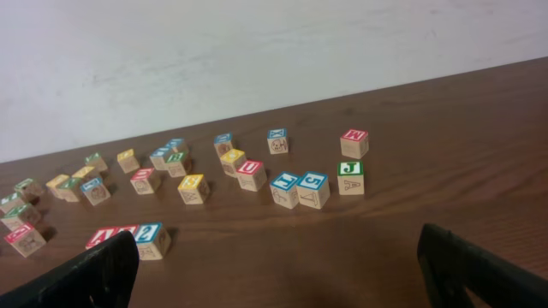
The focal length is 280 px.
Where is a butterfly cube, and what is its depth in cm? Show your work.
Pixel: (284, 183)
Edges: (283, 205), (285, 172)
Span in pixels = √((285 − 283)² + (205 − 172)²) = 33 px
Actual span ≈ 4.2 cm
Distance from the camera = focal length × actual span ÷ span in pixels = 280 × 4.2 ÷ 33 = 35.6 cm
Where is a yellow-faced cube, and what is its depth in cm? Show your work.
Pixel: (233, 159)
Edges: (225, 173), (238, 150)
Span in pixels = √((238 − 225)² + (173 − 150)²) = 26 px
Actual span ≈ 4.2 cm
Distance from the camera = focal length × actual span ÷ span in pixels = 280 × 4.2 ÷ 26 = 45.2 cm
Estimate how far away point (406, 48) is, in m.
0.549
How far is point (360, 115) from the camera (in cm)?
51.0
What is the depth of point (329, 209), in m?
0.332
